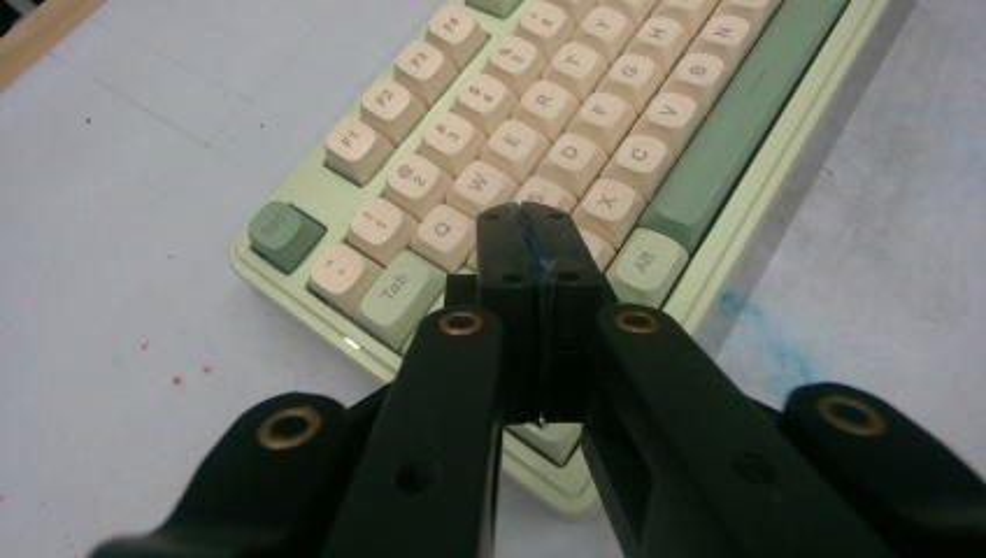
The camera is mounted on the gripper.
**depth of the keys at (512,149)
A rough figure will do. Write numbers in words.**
six inches

